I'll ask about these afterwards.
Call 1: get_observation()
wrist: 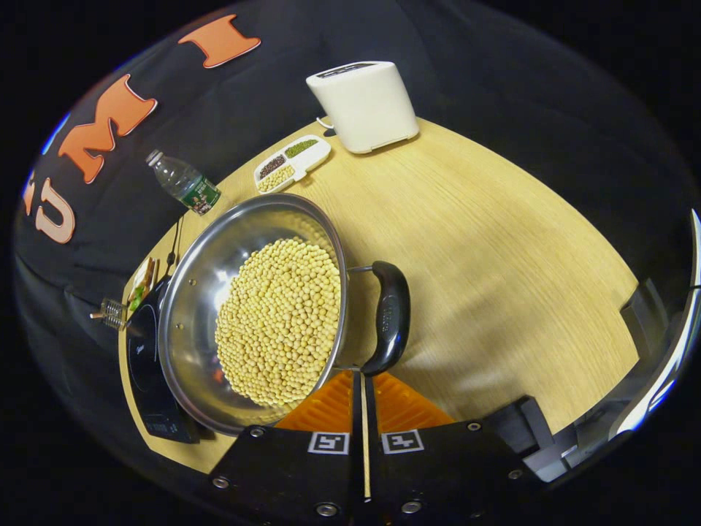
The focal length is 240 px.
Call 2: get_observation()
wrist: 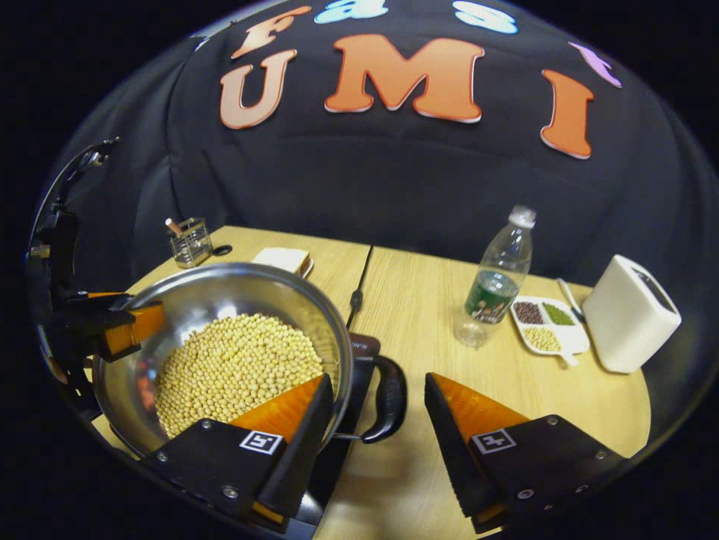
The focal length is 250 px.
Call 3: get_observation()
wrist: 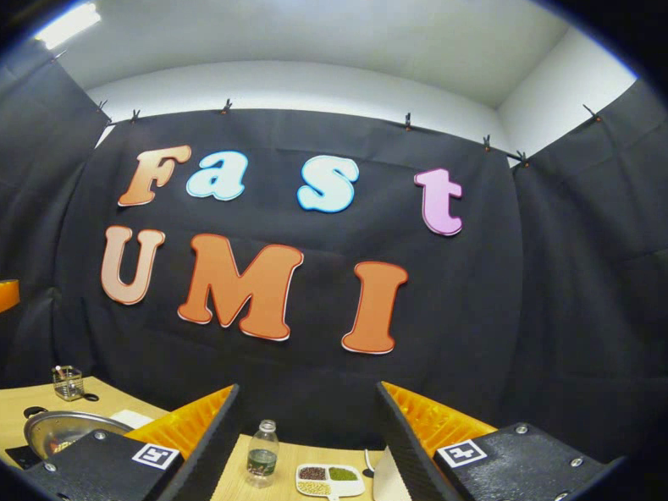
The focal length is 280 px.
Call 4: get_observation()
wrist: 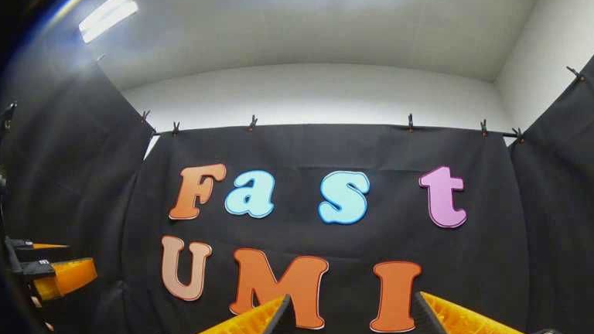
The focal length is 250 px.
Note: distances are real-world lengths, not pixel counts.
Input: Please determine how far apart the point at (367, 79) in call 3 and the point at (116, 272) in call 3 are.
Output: 2771 millimeters
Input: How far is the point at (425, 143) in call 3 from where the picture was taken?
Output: 951 millimeters
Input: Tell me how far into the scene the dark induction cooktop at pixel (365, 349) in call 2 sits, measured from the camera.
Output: 276 millimeters
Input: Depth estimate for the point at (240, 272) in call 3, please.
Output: 749 millimeters
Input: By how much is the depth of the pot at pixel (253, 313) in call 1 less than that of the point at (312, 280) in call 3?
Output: 529 millimeters
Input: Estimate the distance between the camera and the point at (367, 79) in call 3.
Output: 2217 millimeters
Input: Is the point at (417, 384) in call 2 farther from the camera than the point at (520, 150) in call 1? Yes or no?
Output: No
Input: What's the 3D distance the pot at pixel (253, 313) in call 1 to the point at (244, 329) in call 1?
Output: 24 millimeters
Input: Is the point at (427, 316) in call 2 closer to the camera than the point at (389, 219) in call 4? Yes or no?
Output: Yes
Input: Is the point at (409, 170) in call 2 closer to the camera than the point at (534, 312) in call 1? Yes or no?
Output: No
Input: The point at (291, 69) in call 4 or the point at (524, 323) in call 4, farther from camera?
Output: The point at (291, 69) in call 4
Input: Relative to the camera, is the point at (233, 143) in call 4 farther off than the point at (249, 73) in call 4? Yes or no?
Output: No
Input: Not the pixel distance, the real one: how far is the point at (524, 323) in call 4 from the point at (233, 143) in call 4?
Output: 1481 millimeters
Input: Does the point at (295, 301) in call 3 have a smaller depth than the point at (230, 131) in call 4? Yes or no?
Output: Yes
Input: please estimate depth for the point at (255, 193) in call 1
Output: 408 millimeters
